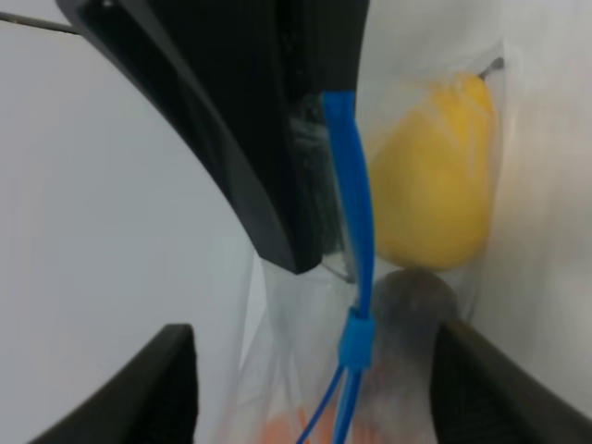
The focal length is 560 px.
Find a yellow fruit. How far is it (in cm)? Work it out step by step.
Position in the image: (435, 184)
Endpoints: (430, 91), (430, 267)
Apparent size = 267 - 91 = 176 px
Actual size ≈ 6.9 cm
Distance = focal length · actual size / apparent size = 560 · 6.9 / 176 = 22.0 cm
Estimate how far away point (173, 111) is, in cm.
11.8
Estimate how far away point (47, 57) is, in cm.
39.7
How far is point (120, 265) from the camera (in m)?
0.438
